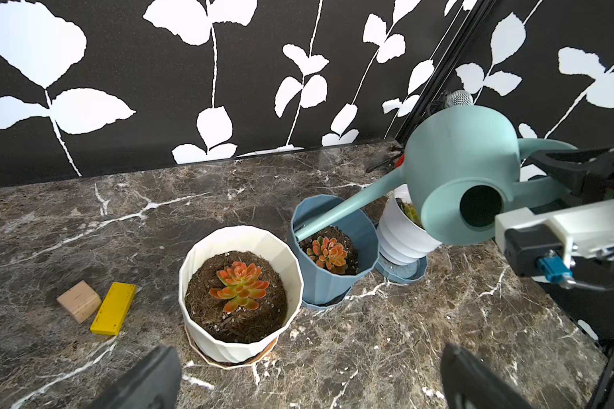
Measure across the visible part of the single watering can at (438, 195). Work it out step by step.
Actual size ≈ 14.3 cm
Edge pixels: (407, 141), (466, 244)
Size in pixels = √((466 − 407)² + (244 − 141)²) = 119 px
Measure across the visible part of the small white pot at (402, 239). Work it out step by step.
Actual size ≈ 11.0 cm
Edge pixels: (384, 206), (417, 258)
Size in pixels = √((417 − 384)² + (258 − 206)²) = 62 px
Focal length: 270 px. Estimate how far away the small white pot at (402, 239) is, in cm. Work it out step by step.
Distance from the camera = focal length × actual size ÷ size in pixels = 270 × 11.0 ÷ 62 = 47.9 cm
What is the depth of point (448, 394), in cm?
9.4
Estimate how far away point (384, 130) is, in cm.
90.0
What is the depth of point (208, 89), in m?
0.498
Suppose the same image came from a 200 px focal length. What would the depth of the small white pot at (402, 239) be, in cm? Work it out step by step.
Distance from the camera = focal length × actual size ÷ size in pixels = 200 × 11.0 ÷ 62 = 35.5 cm
